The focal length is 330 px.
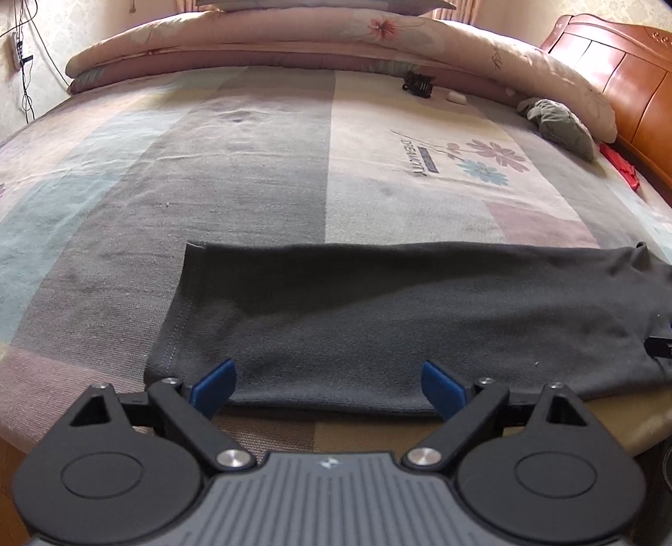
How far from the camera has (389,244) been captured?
252 millimetres

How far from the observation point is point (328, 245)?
8.57 inches

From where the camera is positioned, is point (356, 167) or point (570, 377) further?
point (356, 167)

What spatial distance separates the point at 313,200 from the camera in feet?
0.924

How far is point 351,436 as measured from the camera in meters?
0.148

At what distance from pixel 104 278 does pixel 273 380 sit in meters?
0.156

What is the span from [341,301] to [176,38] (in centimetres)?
94.5

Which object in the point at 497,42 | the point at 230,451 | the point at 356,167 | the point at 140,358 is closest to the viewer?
the point at 230,451

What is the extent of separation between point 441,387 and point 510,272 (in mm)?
155

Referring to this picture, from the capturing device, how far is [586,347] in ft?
0.605

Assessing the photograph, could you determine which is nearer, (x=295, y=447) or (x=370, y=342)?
(x=295, y=447)

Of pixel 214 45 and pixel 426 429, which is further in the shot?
pixel 214 45

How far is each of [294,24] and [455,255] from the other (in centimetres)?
79.1

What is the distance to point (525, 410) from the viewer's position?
0.081 meters

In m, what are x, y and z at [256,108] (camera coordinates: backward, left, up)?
(-0.467, 0.127, 0.268)

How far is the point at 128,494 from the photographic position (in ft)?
0.135

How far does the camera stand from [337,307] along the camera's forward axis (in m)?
0.196

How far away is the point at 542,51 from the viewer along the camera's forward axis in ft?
2.501

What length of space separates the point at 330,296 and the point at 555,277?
193mm

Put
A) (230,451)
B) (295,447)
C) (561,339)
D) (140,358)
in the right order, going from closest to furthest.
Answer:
(230,451) → (295,447) → (140,358) → (561,339)

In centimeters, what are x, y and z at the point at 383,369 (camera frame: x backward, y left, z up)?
(-17.0, -2.6, -5.2)

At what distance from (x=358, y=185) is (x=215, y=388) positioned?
0.245m

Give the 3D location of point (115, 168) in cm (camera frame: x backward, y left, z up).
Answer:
(-31.4, 26.8, 13.1)
